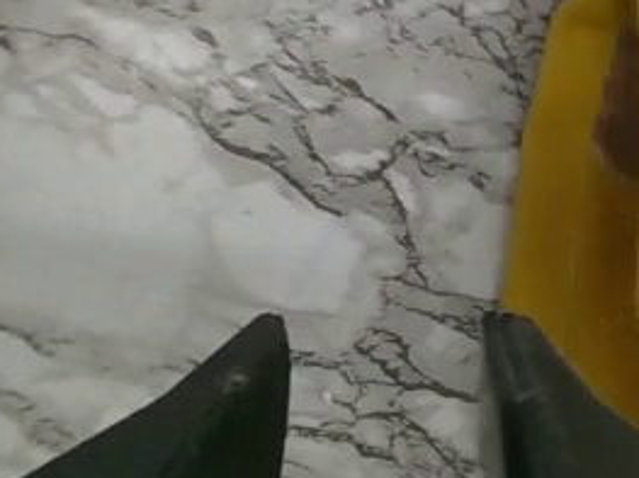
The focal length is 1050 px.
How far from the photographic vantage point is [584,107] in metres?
0.211

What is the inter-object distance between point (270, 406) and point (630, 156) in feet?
0.336

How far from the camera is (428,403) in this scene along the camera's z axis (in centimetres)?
22.9

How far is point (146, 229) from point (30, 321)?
0.100ft

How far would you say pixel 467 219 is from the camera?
22.5cm

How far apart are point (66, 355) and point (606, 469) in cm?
15.8

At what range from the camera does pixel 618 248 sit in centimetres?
20.8

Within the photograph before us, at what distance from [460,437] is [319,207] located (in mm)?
59

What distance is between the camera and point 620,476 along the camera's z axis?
0.280 feet

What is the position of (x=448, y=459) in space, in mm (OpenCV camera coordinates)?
(29, 48, 230)

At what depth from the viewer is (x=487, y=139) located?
0.223m

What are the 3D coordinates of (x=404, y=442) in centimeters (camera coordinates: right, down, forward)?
(1.9, 4.4, 22.9)

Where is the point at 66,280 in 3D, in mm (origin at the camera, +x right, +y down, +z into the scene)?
(-51, 8, 225)

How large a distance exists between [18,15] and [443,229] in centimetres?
9.7

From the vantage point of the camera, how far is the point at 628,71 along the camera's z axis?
20.3 cm

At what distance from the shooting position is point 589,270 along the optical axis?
213 mm

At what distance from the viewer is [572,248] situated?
21.5 centimetres
